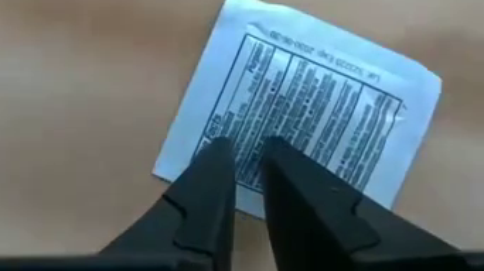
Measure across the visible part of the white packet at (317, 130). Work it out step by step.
Physical size ≈ 5.6 cm
Edge pixels: (192, 78), (407, 169)
Size in the image = √((407 − 192)² + (169 − 78)²) = 233 px
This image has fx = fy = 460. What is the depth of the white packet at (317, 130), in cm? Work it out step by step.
Depth = focal length × physical size / size in the image = 460 × 5.6 / 233 = 11.1 cm
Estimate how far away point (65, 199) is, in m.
0.109
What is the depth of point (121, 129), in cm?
10.8
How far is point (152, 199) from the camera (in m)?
0.110
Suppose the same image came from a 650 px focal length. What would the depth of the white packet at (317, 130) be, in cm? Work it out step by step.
Depth = focal length × physical size / size in the image = 650 × 5.6 / 233 = 15.6 cm
